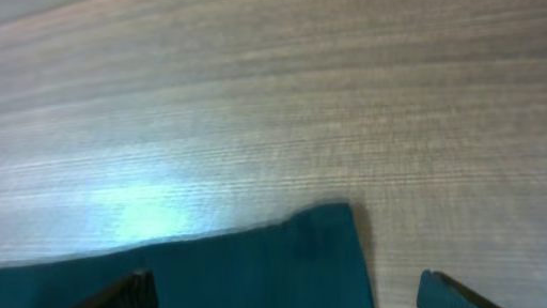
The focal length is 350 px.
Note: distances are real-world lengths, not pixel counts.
**Question:** Point (216, 286) and point (247, 103): distance? Round it.
**Answer:** 11 centimetres.

**Question:** From this vantage point, how far off is point (497, 159)? Round it.
**Answer:** 16 centimetres.

**Question:** depth check: point (247, 103) vs point (380, 190), which is farther
**Answer:** Point (247, 103).

**Question:** Point (279, 32) is how far from the camera? Round it.
**Answer:** 23 centimetres.

